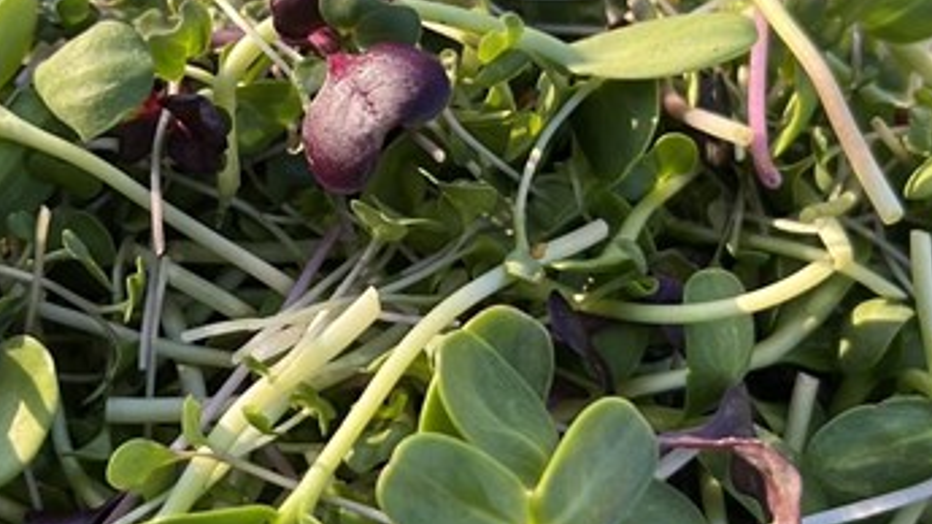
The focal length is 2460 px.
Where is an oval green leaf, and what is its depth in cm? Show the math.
Location: (663, 47)
Edge pixels: (568, 66), (752, 33)
Size in the image = √((752 - 568)² + (66 - 33)²) = 187 px
Real size ≈ 1.8 cm
Distance = focal length × real size / size in the image = 2460 × 1.8 / 187 = 23.7 cm
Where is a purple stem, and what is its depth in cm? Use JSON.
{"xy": [760, 90], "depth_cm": 24.8}
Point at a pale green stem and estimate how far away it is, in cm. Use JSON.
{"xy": [760, 4], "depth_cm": 24.8}
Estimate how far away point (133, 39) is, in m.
0.24
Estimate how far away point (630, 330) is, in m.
0.24
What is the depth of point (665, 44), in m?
0.24
